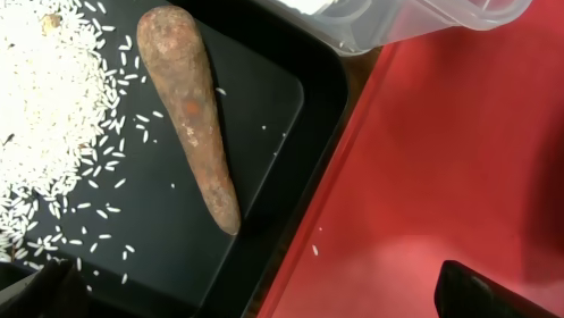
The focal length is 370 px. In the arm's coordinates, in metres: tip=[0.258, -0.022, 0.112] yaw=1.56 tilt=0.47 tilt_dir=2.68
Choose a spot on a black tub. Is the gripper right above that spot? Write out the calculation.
Black tub: at (195, 269)
Where the gripper would land: (215, 205)
Gap right in the image ≈ -0.010 m
Gap up in the image ≈ -0.040 m
Image right, in the arm's axes = (cos(yaw), sin(yaw)) = (cos(1.56), sin(1.56)) = (0.011, 1.000)
Image up, in the arm's axes = (-sin(yaw), cos(yaw)) = (-1.000, 0.011)
Move = gap right × image right + gap up × image up = -0.010 × (0.011, 1.000) + (-0.040) × (-1.000, 0.011) = (0.040, -0.010) m
Goal = tip + move = (0.258, -0.022) + (0.040, -0.010) = (0.298, -0.032) m
Distance to move = √(0.040² + (-0.010)²) = 0.041 m
Lined up (within 0.02 m)? 0.041 ≥ 0.02, so no
